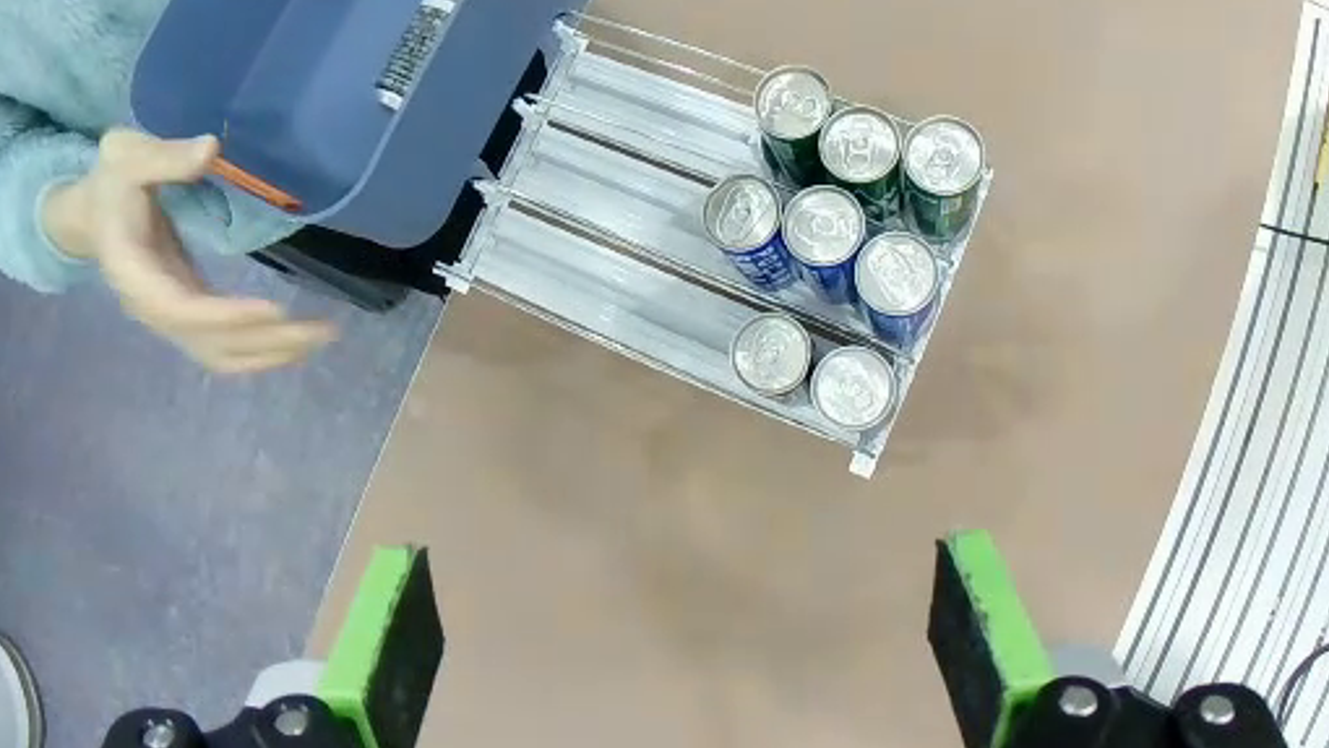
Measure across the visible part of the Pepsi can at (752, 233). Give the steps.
Actual size ~ 4.2 cm
Endpoints: (714, 242), (780, 227)
Apparent size = sqrt((780 - 714)**2 + (242 - 227)**2) = 68 px
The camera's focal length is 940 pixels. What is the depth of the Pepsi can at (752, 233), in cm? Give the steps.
Distance from the camera = focal length * actual size / apparent size = 940 * 4.2 / 68 = 58.1 cm
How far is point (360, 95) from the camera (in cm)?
57.7
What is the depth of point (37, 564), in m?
1.87
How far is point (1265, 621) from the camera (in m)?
0.68
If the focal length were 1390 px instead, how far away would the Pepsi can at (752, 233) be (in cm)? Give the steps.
Distance from the camera = focal length * actual size / apparent size = 1390 * 4.2 / 68 = 85.9 cm
